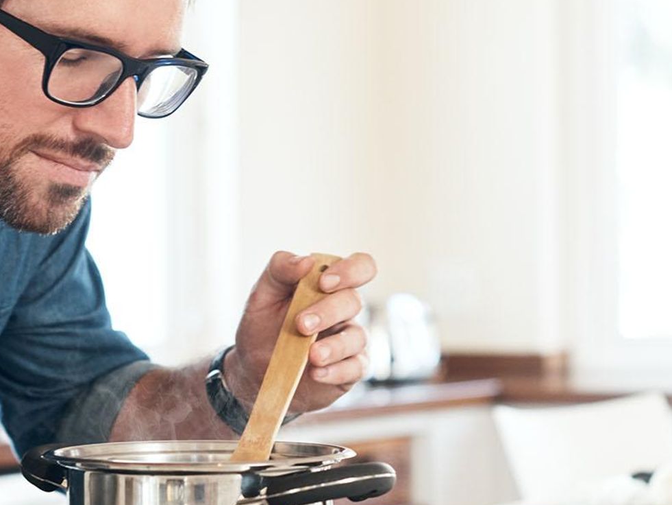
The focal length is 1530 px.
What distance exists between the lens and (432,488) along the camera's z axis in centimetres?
414

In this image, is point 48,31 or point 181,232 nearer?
point 48,31

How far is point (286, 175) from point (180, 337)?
687mm

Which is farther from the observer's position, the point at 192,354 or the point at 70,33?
the point at 192,354

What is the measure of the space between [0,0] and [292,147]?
329 centimetres

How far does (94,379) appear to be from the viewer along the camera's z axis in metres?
1.52

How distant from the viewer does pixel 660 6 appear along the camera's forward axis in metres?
4.67

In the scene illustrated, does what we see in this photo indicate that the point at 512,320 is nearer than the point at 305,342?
No

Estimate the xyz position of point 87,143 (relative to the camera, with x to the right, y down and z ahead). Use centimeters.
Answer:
(-21, -9, 125)

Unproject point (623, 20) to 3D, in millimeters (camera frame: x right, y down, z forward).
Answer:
(860, -696, 4720)

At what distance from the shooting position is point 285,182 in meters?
4.48

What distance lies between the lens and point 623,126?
473 cm

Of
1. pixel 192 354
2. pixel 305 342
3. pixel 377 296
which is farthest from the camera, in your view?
pixel 377 296

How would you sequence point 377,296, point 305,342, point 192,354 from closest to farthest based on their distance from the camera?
1. point 305,342
2. point 192,354
3. point 377,296

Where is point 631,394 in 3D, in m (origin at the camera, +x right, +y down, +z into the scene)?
(0.86, 0.41, 4.58)

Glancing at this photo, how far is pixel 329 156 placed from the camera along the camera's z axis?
4.67 meters

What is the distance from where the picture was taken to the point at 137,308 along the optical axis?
3910 mm

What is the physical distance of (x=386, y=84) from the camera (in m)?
4.91

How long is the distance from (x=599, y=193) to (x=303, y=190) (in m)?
0.91

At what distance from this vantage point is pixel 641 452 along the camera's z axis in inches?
117

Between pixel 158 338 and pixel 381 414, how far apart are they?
61 cm

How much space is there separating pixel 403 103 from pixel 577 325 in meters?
0.87

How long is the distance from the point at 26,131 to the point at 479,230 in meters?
3.58
